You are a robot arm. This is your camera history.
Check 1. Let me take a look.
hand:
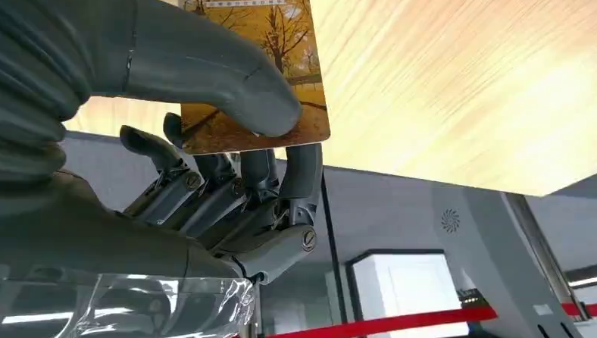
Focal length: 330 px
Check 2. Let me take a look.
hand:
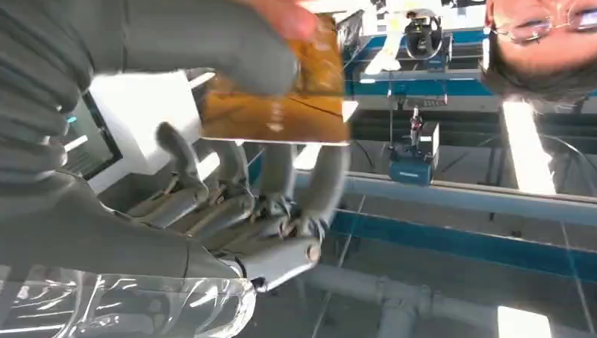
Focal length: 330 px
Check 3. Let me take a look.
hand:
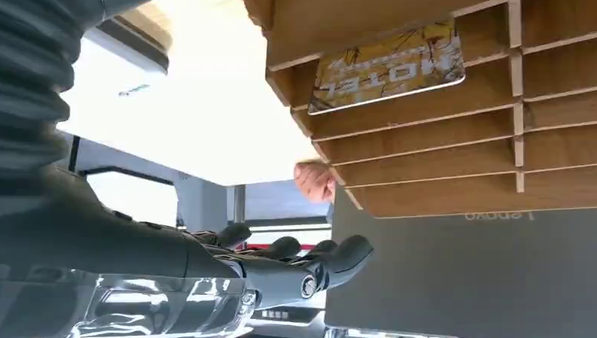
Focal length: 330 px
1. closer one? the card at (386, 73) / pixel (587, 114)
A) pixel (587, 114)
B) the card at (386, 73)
B
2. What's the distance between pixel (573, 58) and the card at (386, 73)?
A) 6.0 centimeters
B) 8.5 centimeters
B
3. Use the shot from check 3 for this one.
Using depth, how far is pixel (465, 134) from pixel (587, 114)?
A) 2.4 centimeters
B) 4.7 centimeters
B
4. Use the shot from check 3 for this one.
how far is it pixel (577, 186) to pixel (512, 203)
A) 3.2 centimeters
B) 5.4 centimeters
A
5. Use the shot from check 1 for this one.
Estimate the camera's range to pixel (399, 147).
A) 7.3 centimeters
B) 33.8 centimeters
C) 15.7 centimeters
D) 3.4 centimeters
B
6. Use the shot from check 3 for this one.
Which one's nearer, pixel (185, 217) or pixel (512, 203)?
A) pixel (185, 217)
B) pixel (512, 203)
B
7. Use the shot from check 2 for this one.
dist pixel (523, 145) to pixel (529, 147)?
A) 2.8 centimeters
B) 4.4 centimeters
B
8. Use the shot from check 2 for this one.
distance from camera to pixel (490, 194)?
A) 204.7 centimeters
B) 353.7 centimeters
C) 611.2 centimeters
A
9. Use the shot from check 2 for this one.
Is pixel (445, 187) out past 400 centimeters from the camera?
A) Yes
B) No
B
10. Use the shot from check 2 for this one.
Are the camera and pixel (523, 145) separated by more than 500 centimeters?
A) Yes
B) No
B
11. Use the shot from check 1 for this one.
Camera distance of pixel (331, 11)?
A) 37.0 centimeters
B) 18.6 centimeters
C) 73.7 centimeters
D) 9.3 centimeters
B
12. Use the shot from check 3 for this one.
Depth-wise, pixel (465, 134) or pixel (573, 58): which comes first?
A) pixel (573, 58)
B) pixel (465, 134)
A
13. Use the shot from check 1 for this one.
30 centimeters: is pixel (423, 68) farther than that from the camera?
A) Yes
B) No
B
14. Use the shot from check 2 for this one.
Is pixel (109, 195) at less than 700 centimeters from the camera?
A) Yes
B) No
A
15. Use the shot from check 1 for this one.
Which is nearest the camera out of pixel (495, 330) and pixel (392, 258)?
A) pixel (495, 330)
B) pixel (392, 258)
A
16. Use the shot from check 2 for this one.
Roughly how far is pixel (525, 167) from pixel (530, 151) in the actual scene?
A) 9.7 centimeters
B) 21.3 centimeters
B
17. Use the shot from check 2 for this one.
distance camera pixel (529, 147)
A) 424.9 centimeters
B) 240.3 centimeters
B
